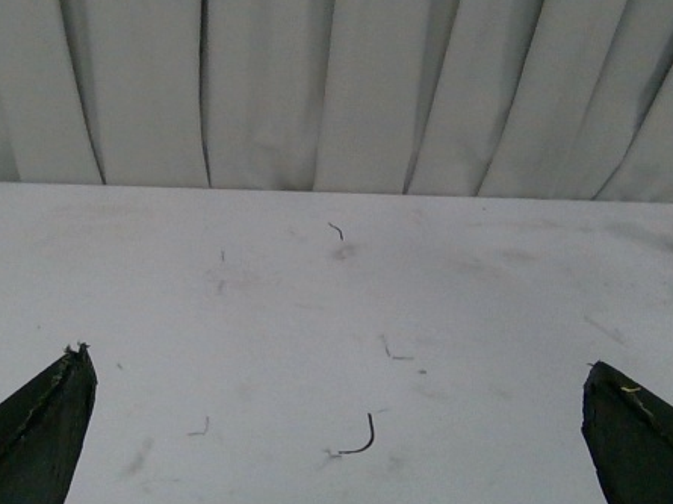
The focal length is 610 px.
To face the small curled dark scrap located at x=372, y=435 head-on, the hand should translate 6cm right and 26cm down.
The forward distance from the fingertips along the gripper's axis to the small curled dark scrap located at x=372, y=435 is 21cm.
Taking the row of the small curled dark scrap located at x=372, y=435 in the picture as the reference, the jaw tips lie above it.
